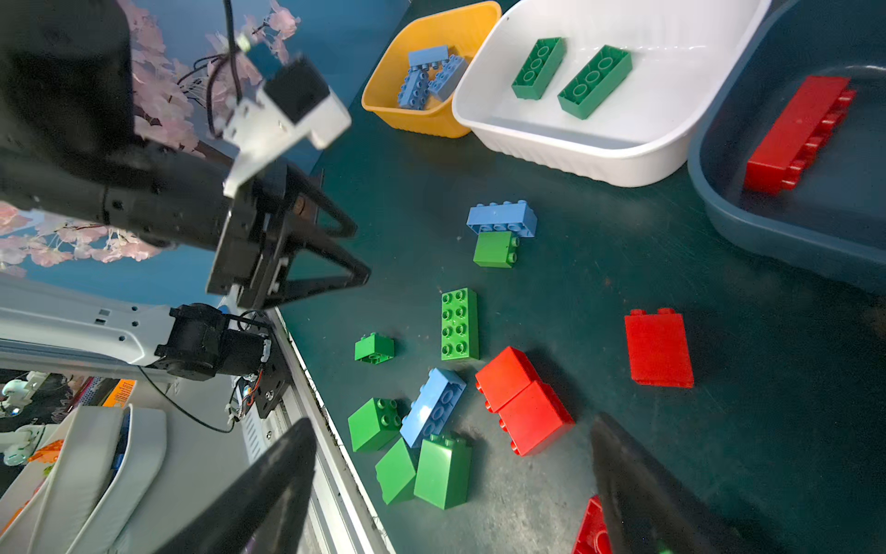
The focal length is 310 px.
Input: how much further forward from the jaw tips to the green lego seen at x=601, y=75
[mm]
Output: Still 287mm.
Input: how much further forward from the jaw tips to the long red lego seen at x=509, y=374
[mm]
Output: Still 115mm.
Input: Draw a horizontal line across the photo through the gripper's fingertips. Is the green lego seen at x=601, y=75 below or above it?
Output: In the photo, the green lego seen at x=601, y=75 is above the gripper's fingertips.
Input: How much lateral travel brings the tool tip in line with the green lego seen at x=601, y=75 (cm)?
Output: Should be 16.0cm to the right.
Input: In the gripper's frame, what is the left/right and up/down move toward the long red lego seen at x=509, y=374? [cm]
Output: The gripper should go 5.2cm to the right and 9.9cm down.
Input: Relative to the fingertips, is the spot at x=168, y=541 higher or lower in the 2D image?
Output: The spot at x=168, y=541 is lower in the 2D image.
